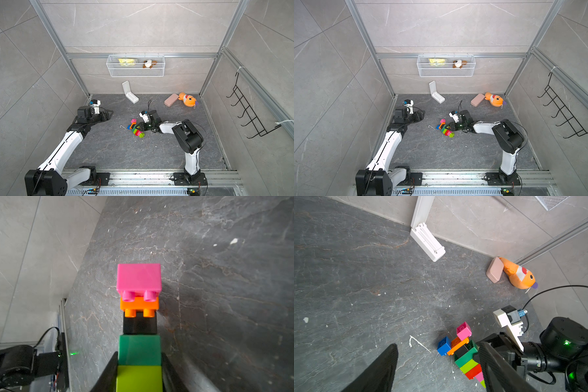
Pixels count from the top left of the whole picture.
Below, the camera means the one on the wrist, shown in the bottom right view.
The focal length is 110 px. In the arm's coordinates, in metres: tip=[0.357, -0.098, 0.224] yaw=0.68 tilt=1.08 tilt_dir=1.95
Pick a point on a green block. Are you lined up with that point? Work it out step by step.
Green block: at (467, 358)
Going straight down, the gripper lands at: (394, 355)
Gap right in the image ≈ 0.165 m
Gap up in the image ≈ -0.007 m
Image right, in the arm's axes = (cos(yaw), sin(yaw)) = (cos(0.68), sin(0.68)) = (0.778, 0.629)
Image up, in the arm's axes = (-sin(yaw), cos(yaw)) = (-0.629, 0.778)
Move = gap right × image right + gap up × image up = 0.165 × (0.778, 0.629) + (-0.007) × (-0.629, 0.778) = (0.133, 0.098) m
New position = tip + move = (0.357, -0.098) + (0.133, 0.098) = (0.490, 0.000) m
Distance to move = √(0.133² + 0.098²) = 0.165 m
Lined up (within 0.02 m)? 0.165 ≥ 0.02, so no
